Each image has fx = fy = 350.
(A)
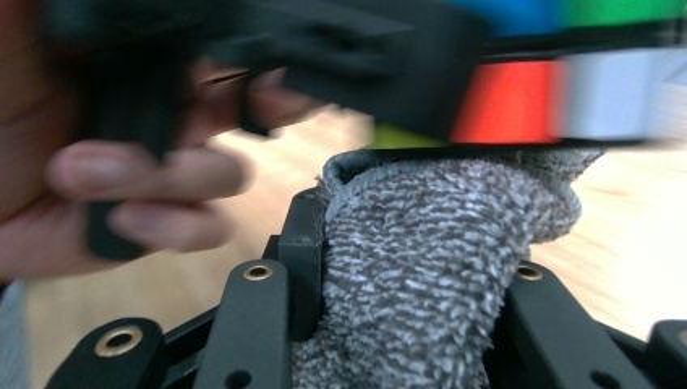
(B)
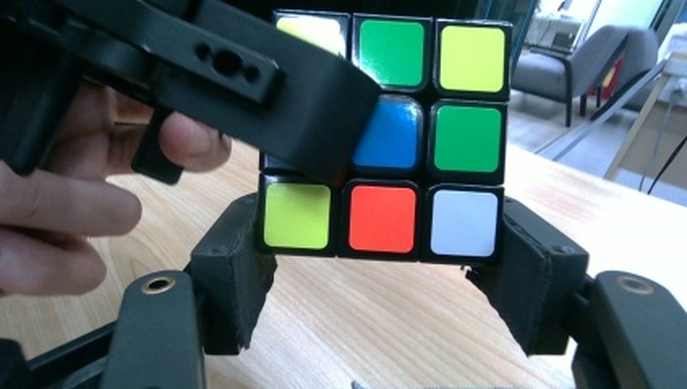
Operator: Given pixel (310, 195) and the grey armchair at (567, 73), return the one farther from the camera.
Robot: the grey armchair at (567, 73)
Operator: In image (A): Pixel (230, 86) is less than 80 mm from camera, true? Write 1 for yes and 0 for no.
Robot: 0
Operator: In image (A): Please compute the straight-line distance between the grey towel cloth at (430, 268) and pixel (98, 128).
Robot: 83 mm
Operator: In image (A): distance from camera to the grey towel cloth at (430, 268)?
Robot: 78 mm
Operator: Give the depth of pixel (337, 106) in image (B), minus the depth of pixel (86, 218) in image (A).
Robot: -22 mm
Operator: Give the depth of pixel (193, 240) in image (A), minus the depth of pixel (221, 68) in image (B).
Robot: 29 mm
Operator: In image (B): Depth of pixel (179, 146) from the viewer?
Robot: 114 mm
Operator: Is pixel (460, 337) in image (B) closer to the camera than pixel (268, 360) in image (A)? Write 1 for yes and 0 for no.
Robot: 0
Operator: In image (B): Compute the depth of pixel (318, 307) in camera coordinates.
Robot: 219 mm
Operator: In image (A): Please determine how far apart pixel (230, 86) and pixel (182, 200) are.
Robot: 37 mm
